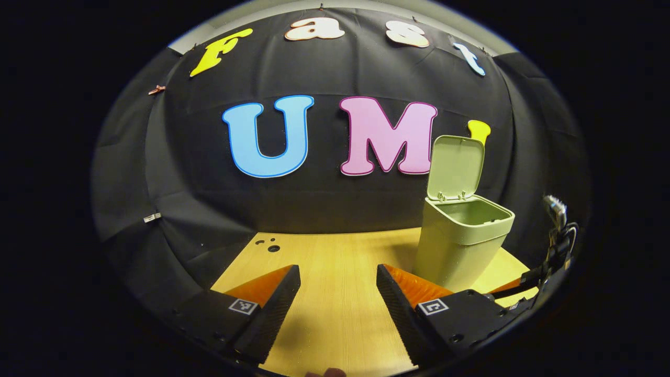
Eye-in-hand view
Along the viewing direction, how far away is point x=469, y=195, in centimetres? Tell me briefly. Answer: The range from the camera to point x=469, y=195 is 39.8 centimetres.
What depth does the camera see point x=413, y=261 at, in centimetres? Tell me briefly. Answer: Seen from the camera, point x=413, y=261 lies at a depth of 50.2 centimetres.
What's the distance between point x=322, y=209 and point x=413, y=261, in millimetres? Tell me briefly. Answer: Point x=322, y=209 and point x=413, y=261 are 404 millimetres apart.
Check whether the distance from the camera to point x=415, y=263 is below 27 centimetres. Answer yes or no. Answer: No.
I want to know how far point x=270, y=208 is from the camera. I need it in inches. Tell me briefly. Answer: Point x=270, y=208 has a depth from the camera of 24.2 inches.
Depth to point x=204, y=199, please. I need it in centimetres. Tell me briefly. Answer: The range from the camera to point x=204, y=199 is 56.3 centimetres.
